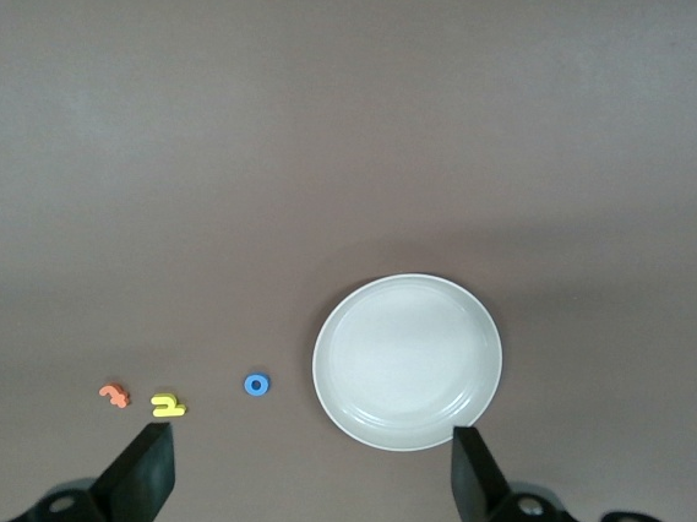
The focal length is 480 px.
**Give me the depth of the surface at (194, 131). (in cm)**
45.8 centimeters

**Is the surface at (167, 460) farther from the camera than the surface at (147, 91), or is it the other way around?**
the surface at (147, 91)

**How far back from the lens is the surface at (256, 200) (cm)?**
47.4 centimeters

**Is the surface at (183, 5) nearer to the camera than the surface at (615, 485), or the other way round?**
the surface at (183, 5)

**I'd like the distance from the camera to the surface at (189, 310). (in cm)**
49.5 centimeters

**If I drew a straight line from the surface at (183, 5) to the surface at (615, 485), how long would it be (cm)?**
70.1 centimeters

